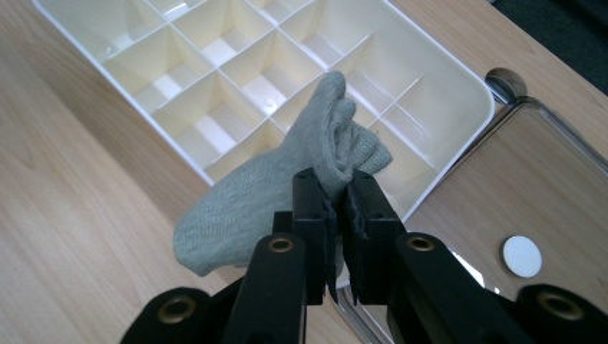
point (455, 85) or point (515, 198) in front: Point (455, 85)
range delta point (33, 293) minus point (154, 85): -6.0 cm
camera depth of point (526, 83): 33.8 cm
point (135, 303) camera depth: 22.7 cm
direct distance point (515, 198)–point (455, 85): 12.8 cm
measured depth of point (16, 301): 21.8 cm
